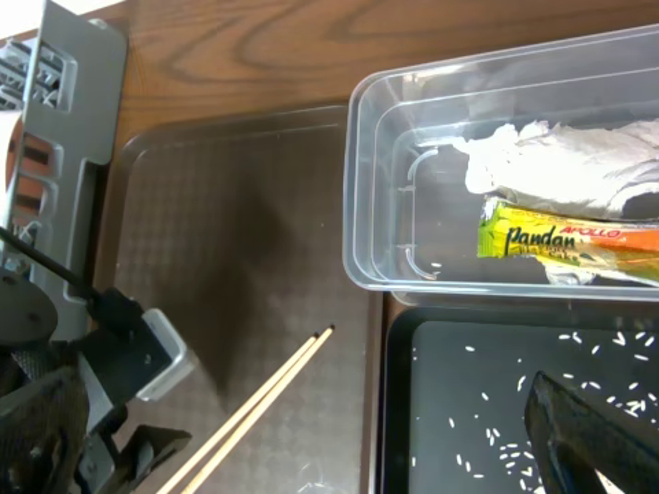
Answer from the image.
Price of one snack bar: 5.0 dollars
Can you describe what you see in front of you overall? A brown tray with two thin wooden sticks lying on it sits on a wooden surface, next to a dark tray scattered with small white grain-like pieces. Above the dark tray is a clear plastic container holding crumpled white material and a colourful snack wrapper. Dark gripper parts and a grey rack-like object are visible around the edges.
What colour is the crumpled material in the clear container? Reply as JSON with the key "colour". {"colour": "white"}
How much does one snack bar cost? One snack bar costs 5.0 dollars.
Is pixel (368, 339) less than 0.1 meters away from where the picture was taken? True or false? false
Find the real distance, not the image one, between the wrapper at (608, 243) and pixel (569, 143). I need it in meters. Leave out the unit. 0.067
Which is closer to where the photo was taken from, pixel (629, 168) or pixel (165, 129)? pixel (629, 168)
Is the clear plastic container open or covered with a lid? Open, no lid
